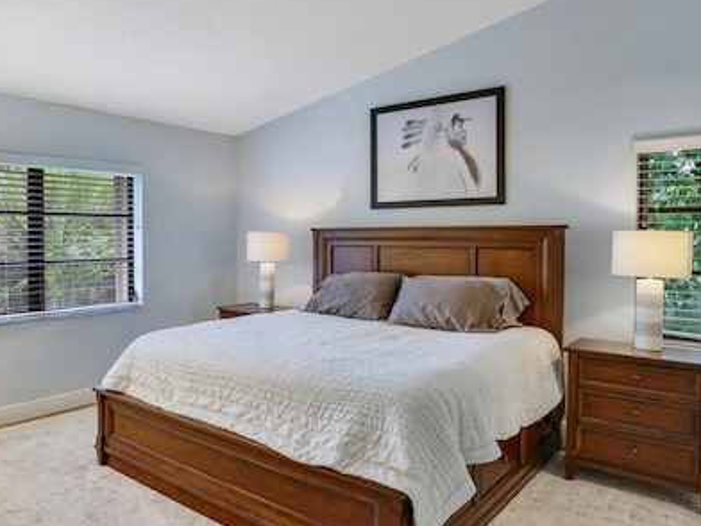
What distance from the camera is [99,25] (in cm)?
296

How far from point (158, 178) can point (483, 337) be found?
2983 mm

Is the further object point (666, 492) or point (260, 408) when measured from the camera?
point (666, 492)

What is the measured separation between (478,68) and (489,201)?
93 centimetres

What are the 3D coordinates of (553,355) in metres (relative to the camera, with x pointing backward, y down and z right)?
(-3.55, 0.54, 1.17)

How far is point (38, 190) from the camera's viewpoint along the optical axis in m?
3.80

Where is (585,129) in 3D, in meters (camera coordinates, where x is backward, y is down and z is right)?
(-3.72, -0.84, 1.44)

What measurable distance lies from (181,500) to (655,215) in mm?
3098

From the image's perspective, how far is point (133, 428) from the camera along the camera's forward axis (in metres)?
2.92

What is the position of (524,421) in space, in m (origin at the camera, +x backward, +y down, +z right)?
(-2.99, 0.78, 0.84)

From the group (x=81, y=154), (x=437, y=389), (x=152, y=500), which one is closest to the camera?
(x=437, y=389)

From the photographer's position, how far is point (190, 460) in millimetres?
2677

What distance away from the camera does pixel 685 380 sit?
3043 millimetres

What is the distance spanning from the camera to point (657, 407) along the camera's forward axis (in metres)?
3.11

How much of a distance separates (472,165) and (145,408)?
2.74 meters

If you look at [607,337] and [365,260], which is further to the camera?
[365,260]

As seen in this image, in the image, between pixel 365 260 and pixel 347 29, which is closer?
pixel 347 29

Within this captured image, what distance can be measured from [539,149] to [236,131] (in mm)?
2717

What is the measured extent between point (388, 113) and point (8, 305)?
319 centimetres

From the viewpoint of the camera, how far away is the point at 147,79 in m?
3.76

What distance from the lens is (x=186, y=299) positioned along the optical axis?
495cm

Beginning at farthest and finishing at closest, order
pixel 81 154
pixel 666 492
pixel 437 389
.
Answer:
pixel 81 154
pixel 666 492
pixel 437 389

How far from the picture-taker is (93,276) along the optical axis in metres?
4.24
